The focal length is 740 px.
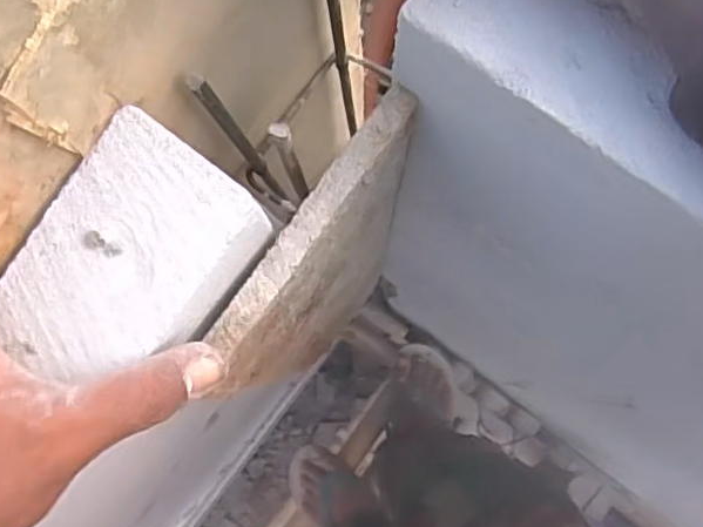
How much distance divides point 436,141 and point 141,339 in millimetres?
998

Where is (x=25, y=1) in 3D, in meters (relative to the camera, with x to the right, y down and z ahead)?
(-0.097, -0.078, 0.215)

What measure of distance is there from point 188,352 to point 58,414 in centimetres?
5.4

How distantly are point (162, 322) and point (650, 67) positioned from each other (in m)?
0.21

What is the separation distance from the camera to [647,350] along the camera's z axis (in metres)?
1.19

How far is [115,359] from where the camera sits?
29.6cm

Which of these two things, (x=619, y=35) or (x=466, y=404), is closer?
(x=619, y=35)

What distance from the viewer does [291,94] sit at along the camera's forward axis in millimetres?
503

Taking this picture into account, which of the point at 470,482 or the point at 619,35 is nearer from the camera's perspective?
the point at 619,35

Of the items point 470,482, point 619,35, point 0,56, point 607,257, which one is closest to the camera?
point 0,56

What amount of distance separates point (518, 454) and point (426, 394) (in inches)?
8.30

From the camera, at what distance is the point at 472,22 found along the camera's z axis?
0.27m

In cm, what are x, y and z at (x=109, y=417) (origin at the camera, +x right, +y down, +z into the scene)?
(-9.1, 5.8, 27.6)

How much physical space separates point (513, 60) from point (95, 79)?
15.4 cm

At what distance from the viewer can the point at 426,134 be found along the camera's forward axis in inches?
48.76

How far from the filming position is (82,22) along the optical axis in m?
0.24

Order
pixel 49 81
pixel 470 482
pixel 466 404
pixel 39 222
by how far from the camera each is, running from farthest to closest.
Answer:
pixel 466 404, pixel 470 482, pixel 39 222, pixel 49 81

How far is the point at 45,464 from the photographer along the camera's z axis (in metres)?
0.27

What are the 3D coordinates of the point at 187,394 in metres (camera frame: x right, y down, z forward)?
(-0.066, 0.053, 0.296)

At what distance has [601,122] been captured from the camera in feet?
0.88

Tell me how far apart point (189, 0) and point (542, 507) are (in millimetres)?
546

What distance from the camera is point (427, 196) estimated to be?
1.31 metres

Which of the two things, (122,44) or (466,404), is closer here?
(122,44)
